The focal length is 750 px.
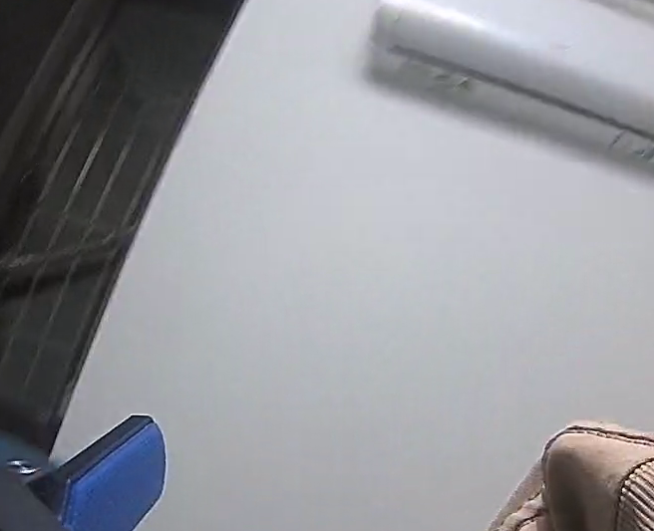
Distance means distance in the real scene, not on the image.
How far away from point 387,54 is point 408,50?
0.055m

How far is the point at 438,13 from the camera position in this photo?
62.01 inches

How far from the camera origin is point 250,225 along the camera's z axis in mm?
1673

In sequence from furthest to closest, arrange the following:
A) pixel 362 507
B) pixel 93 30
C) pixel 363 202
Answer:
pixel 93 30, pixel 363 202, pixel 362 507

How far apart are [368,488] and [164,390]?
0.479 meters

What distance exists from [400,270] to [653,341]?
606mm

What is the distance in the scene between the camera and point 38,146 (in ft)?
6.172

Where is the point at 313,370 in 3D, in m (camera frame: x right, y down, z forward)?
(-0.029, 0.222, 1.570)

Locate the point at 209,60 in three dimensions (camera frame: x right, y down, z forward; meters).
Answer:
(-0.320, -0.553, 1.945)

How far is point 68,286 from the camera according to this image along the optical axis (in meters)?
1.750

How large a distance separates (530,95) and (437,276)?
1.583ft

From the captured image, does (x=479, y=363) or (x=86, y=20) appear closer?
(x=479, y=363)

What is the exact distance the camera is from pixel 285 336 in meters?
1.594

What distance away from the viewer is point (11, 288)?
1.757 m

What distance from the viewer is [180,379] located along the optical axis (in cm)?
156.9

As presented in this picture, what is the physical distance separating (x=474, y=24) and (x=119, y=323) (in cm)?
103.1

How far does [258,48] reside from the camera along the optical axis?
181.8cm

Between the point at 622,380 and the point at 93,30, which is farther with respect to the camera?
the point at 93,30

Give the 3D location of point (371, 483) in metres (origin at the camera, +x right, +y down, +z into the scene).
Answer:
(0.089, 0.452, 1.494)

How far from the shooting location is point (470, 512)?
1.471 metres

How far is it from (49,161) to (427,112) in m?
0.996

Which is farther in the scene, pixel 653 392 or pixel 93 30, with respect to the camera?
pixel 93 30

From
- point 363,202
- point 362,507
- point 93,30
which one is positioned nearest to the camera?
point 362,507
